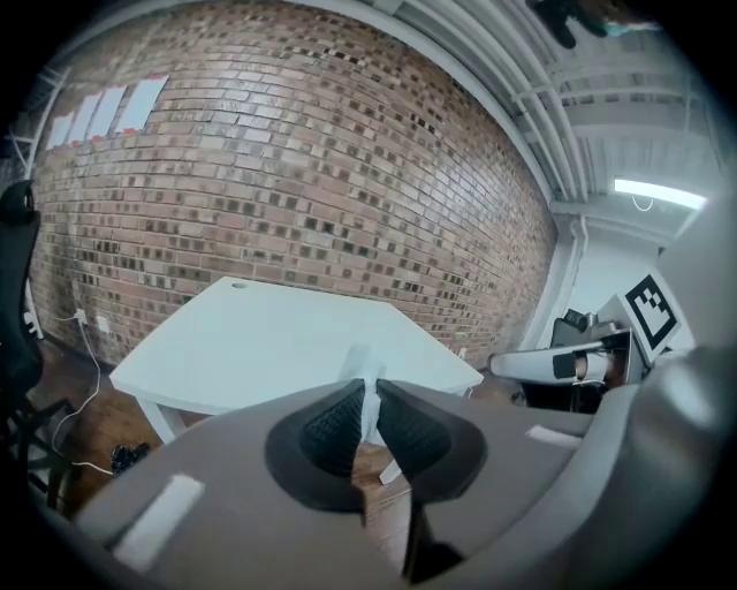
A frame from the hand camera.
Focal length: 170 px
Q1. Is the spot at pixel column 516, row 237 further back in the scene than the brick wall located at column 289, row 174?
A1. Yes

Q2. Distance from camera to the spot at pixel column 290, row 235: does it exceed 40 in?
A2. No

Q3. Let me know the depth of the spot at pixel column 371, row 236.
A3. Around 79.8 cm.

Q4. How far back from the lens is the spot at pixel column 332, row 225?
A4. Roughly 71.3 cm from the viewpoint.

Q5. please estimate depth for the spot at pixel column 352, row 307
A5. About 71.0 cm from the camera.

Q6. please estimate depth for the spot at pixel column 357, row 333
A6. That's 50.6 cm.

